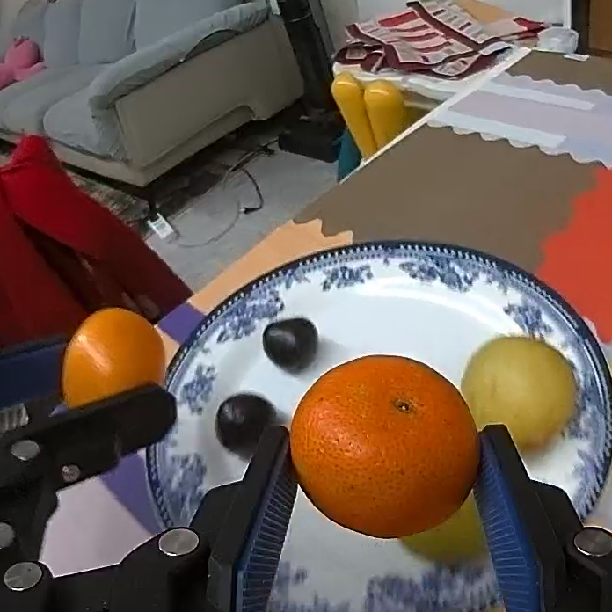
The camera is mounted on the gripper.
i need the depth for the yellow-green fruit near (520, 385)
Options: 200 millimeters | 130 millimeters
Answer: 200 millimeters
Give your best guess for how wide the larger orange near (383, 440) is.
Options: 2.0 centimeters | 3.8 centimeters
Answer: 3.8 centimeters
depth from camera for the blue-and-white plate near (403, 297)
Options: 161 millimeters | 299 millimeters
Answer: 299 millimeters
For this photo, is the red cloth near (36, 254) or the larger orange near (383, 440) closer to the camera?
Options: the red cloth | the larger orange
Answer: the larger orange
